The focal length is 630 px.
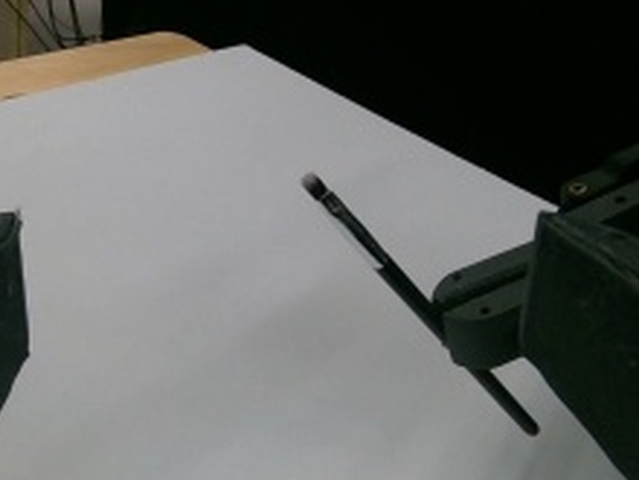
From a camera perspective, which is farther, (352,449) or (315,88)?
(315,88)

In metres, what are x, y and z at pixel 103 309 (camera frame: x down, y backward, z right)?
(0.036, -0.311, -0.110)

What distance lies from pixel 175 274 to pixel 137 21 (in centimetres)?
130.7

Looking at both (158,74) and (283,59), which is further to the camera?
(283,59)

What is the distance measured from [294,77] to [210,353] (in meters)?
0.375

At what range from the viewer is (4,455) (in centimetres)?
23.6

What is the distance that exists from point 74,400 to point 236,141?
268mm

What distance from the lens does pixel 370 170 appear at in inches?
19.90

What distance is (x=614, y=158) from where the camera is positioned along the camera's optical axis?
9.23 inches

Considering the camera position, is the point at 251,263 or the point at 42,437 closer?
the point at 42,437

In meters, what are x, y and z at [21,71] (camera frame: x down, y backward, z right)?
(-0.150, -0.520, -0.264)

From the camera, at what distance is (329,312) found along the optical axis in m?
0.362

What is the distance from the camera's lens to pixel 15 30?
5.080 ft

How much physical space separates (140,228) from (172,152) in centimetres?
9.6

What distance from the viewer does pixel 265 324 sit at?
0.339 m

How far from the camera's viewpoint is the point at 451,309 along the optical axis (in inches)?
8.30

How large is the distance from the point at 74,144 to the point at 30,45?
143.6 cm

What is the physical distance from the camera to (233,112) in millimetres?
525

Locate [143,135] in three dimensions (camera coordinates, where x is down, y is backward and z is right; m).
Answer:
(-0.078, -0.456, -0.131)

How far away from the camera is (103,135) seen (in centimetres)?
44.0

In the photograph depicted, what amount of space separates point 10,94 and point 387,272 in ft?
1.395

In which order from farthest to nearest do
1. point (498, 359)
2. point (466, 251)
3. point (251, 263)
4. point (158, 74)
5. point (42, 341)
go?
point (158, 74)
point (466, 251)
point (251, 263)
point (42, 341)
point (498, 359)

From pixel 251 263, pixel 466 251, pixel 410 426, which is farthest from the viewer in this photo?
pixel 466 251
